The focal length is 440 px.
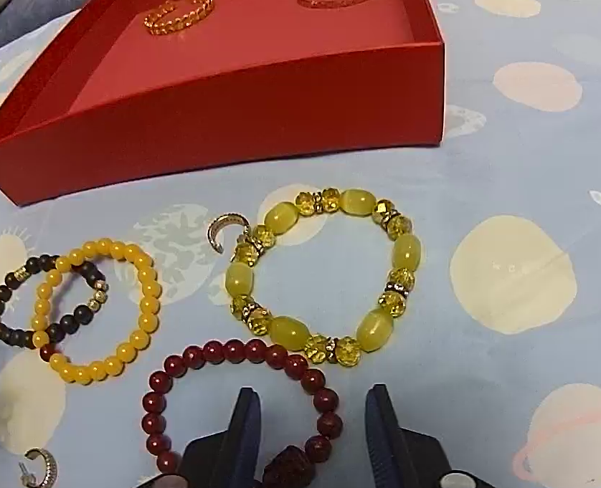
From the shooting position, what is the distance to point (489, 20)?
24.2cm

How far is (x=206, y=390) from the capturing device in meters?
0.143

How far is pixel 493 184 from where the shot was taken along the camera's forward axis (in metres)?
0.167

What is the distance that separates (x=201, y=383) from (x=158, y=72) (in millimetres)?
221

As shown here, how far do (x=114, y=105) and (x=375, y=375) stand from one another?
0.485 feet

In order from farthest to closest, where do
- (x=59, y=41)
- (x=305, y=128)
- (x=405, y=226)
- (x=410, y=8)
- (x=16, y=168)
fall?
1. (x=59, y=41)
2. (x=410, y=8)
3. (x=16, y=168)
4. (x=305, y=128)
5. (x=405, y=226)

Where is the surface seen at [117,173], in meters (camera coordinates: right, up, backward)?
(-0.091, 0.037, -0.207)

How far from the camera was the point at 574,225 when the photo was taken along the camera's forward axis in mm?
148

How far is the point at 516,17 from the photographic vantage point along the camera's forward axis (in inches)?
9.47

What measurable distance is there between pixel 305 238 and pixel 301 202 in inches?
0.58

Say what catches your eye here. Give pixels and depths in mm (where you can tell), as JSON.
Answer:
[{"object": "small hoop earring", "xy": [41, 466]}, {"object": "dark red bead bracelet", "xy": [169, 378]}, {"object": "yellow-green bracelet", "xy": [237, 281]}, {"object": "red box", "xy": [240, 125], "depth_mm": 181}, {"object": "orange bracelet", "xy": [151, 292]}]

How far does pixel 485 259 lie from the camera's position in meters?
0.148

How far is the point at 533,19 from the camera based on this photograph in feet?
0.779

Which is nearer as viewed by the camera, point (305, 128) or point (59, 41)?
point (305, 128)

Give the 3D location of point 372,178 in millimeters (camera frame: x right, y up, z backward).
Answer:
(29, 27, -181)

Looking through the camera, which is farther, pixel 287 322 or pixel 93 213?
pixel 93 213

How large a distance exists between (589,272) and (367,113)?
0.343 feet

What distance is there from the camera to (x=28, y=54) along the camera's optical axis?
0.409 meters
